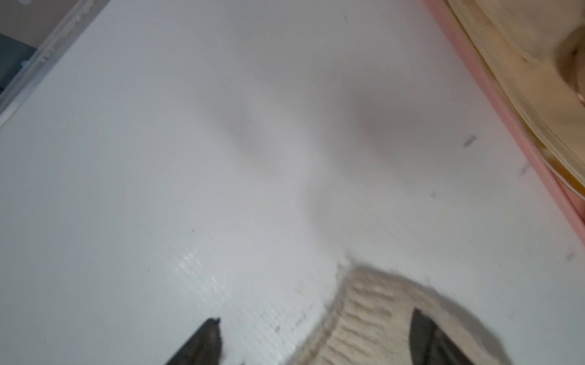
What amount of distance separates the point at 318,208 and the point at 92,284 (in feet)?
0.482

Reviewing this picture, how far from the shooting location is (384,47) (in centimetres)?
15.1

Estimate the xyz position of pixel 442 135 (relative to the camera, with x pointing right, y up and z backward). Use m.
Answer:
(0.092, 0.027, -0.153)

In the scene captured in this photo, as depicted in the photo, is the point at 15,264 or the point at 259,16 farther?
the point at 15,264

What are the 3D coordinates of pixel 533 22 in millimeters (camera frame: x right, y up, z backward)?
(139, 86, -138)

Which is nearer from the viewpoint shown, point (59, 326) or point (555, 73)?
point (555, 73)

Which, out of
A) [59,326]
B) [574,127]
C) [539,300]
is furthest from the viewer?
[59,326]

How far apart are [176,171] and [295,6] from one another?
115 mm

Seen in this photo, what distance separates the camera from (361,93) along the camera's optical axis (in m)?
0.155

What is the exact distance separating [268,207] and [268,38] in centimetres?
9.4

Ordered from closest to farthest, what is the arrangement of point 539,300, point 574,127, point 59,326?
point 574,127 → point 539,300 → point 59,326

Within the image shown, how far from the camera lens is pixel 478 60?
142 millimetres

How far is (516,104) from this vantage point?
14.1 cm

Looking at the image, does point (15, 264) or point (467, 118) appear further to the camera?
point (15, 264)

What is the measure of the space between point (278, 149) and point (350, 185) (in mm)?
49

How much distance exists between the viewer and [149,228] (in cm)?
17.0

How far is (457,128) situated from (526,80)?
4.5 cm

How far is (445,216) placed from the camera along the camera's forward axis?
0.517ft

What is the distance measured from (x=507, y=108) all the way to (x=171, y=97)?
197 mm

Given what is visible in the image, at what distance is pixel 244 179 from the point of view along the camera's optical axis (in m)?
0.163

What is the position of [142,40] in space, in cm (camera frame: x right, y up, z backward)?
(-8.6, 7.8, -16.0)

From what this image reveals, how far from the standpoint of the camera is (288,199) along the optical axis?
0.163m

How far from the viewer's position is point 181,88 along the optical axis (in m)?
0.161
